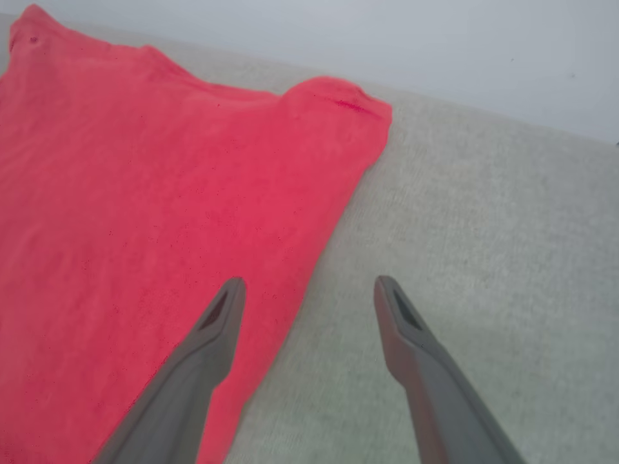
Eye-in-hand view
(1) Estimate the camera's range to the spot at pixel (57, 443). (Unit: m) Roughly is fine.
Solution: 0.15 metres
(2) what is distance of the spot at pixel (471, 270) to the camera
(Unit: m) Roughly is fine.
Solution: 0.20 metres
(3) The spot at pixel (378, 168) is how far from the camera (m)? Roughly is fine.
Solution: 0.23 metres
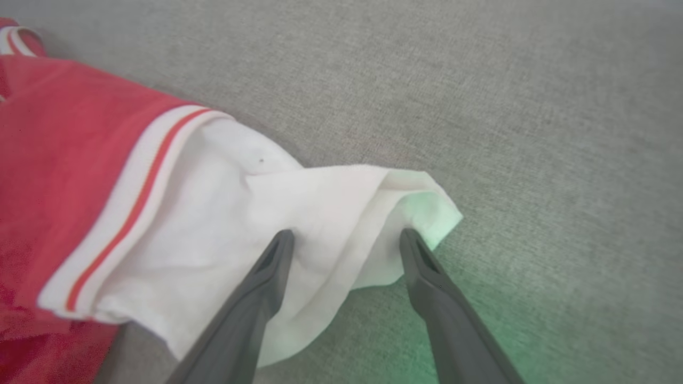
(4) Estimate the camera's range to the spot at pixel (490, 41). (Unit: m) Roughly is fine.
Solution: 0.14 metres
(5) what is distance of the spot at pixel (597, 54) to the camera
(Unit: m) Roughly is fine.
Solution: 0.13 metres
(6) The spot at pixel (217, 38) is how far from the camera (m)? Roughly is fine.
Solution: 0.16 metres
